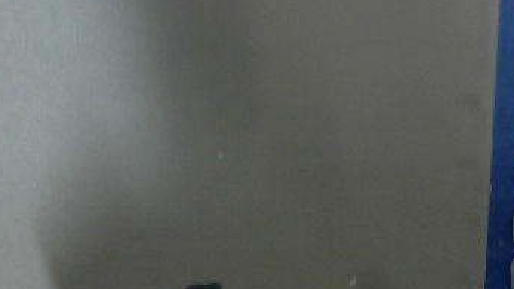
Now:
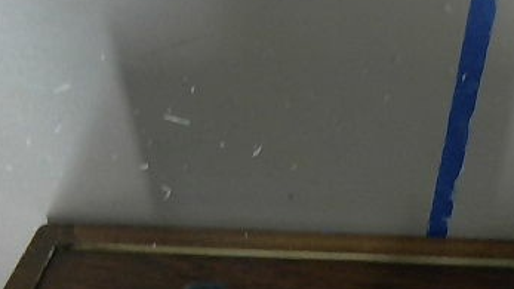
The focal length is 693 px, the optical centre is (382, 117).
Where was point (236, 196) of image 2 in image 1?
out of view
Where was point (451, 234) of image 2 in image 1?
out of view
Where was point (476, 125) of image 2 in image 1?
out of view
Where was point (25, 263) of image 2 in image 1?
out of view
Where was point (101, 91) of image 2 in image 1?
out of view
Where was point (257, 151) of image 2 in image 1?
out of view
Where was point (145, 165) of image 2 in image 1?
out of view
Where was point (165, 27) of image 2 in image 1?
out of view
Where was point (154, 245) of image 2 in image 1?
out of view
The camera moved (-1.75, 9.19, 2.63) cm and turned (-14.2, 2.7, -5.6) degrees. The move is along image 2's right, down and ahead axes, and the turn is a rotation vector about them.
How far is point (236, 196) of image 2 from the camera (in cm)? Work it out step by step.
Match in image 1: out of view, so can't triangulate
Depth ≈ 31.5 cm
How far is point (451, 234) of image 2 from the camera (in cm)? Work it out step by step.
Match in image 1: out of view, so can't triangulate
Depth ≈ 32.9 cm
